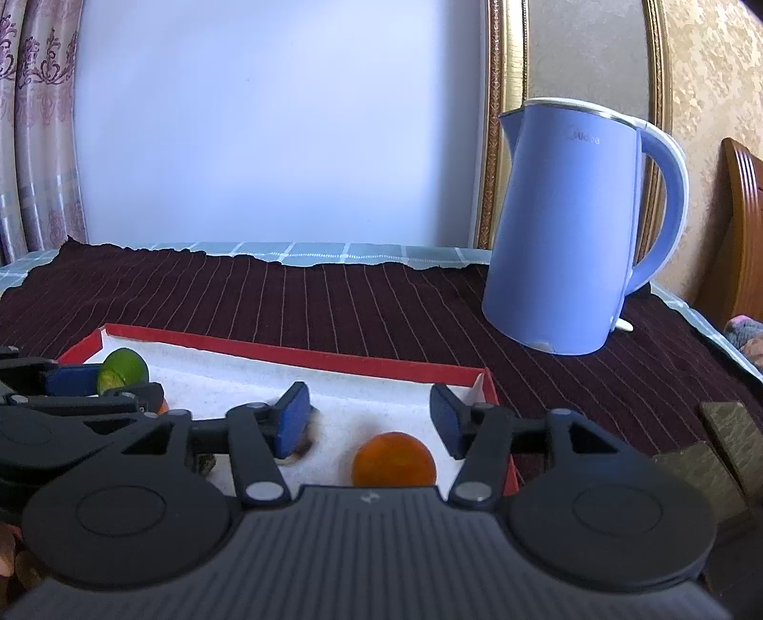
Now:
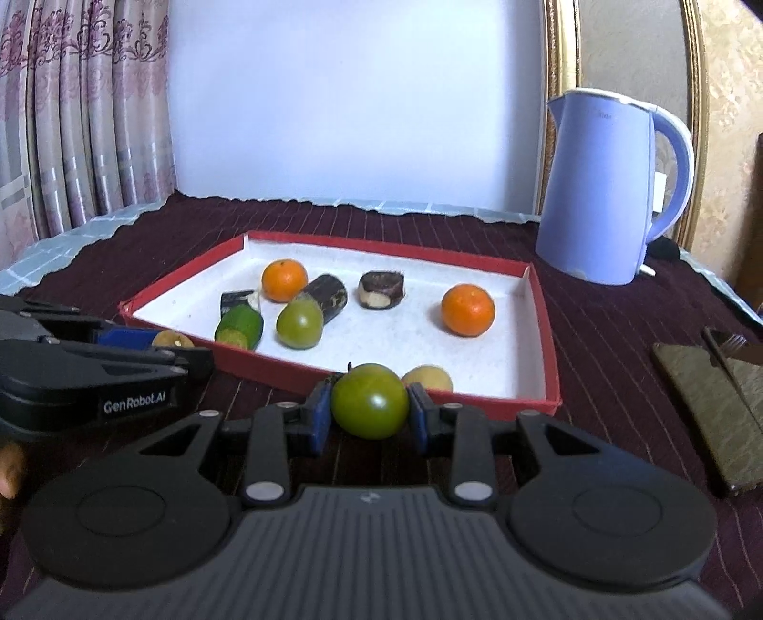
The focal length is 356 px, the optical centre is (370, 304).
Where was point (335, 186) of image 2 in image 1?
[244, 221]
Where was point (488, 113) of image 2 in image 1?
[416, 129]
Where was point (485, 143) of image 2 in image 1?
[412, 164]
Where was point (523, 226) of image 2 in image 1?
[464, 273]
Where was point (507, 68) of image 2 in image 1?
[439, 76]
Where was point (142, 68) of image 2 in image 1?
[48, 92]
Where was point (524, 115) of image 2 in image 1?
[458, 129]
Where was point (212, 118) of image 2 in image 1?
[115, 147]
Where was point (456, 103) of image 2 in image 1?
[379, 119]
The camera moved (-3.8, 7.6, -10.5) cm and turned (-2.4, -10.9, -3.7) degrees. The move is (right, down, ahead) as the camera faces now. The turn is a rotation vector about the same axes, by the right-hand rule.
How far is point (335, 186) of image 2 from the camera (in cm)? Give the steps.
In image 1: (244, 221)
Lens distortion: too large to triangulate
Estimated depth ~ 96.7 cm
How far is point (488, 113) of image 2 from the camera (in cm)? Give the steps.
In image 1: (416, 129)
Lens distortion: too large to triangulate
Estimated depth ~ 73.8 cm
